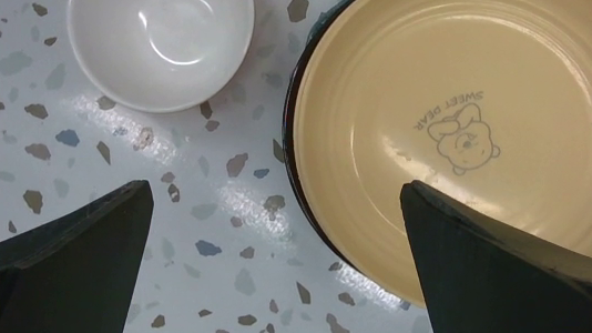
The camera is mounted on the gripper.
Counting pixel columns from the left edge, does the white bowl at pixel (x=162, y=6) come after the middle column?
no
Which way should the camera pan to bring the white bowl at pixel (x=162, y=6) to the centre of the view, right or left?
left
